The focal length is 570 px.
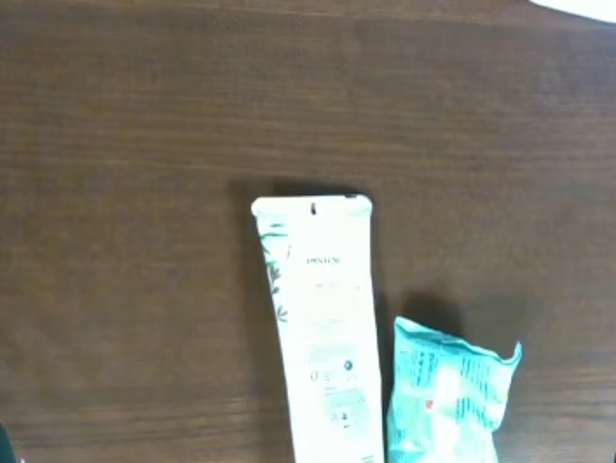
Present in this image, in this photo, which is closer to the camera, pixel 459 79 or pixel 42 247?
pixel 42 247

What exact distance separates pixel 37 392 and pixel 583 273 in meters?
0.36

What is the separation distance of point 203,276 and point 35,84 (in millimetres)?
153

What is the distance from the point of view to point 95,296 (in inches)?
13.37

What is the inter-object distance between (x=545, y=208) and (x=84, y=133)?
0.30m

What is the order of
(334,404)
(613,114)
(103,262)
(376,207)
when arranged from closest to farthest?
(334,404)
(103,262)
(376,207)
(613,114)

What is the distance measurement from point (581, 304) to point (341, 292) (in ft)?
0.57

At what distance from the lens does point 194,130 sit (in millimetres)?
354

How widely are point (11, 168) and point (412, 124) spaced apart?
0.25m

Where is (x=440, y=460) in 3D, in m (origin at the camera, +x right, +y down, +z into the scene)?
(0.079, 0.137, 0.333)

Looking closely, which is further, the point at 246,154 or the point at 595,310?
the point at 595,310

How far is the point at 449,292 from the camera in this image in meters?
0.37

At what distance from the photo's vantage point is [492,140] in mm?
382

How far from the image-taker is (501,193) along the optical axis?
0.38 meters

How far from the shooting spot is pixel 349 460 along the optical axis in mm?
312

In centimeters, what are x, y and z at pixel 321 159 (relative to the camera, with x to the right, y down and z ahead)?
(0.9, -4.5, 36.5)

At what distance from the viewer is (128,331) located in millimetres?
341

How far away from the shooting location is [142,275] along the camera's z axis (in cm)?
34.4

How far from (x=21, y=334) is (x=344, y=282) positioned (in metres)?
0.19

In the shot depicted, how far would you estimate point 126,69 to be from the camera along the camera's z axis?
351mm

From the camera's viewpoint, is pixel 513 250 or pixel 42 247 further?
pixel 513 250

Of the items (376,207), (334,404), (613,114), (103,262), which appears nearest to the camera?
(334,404)

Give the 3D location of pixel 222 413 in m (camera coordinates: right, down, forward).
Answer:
(-0.053, 0.112, 0.346)
